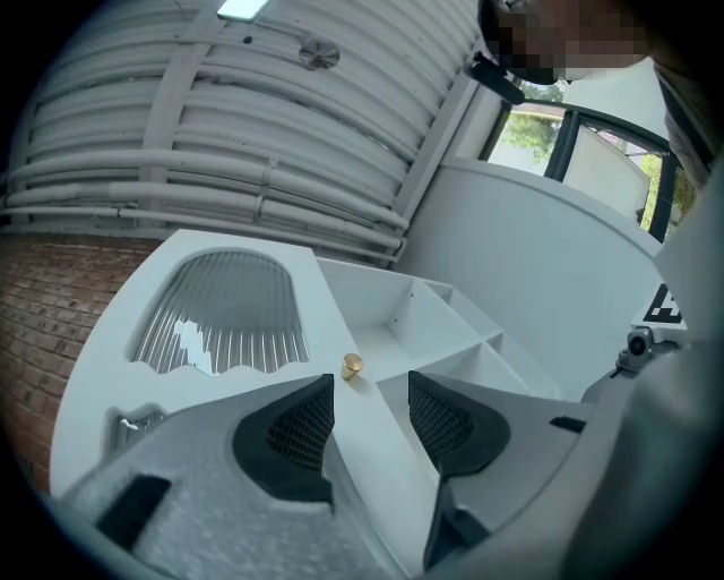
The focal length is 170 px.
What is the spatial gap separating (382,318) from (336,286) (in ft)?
0.89

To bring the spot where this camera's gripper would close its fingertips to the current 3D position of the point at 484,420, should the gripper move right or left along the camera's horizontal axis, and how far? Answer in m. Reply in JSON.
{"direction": "right", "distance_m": 0.030}

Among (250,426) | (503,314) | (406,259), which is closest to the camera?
(250,426)

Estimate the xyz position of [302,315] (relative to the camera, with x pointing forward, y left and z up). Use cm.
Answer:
(20.6, 7.9, -3.2)

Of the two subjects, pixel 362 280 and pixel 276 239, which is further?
pixel 276 239

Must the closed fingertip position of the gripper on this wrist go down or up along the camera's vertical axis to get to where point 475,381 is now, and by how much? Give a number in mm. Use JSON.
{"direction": "down", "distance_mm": 201}

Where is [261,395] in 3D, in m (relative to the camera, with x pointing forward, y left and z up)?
(0.062, 0.046, -0.047)

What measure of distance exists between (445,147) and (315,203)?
3.752 feet

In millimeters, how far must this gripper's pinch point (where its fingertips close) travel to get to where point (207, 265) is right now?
281

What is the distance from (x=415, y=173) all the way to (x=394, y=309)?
120.3 centimetres

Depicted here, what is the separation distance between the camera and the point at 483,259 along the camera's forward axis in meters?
0.90

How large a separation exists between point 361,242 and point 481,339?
967 mm

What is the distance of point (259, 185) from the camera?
698mm

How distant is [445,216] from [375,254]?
1.933 ft

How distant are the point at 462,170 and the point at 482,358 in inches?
50.80

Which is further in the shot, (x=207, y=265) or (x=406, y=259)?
(x=406, y=259)

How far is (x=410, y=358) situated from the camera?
23.39 inches

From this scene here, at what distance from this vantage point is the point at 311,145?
927 millimetres

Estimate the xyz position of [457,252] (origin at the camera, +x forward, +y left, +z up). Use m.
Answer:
(1.046, -0.611, 0.255)

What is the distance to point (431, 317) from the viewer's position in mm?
547

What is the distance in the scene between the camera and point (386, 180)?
1.30 m

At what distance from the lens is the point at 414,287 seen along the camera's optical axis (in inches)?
24.25

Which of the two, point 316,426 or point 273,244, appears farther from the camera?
point 273,244

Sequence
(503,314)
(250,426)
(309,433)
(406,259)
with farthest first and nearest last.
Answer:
(406,259) → (503,314) → (309,433) → (250,426)

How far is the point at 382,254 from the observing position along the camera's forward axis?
1275 millimetres

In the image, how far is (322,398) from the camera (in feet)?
0.26

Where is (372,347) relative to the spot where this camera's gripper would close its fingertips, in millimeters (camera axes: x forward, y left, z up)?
(464, -16, -144)
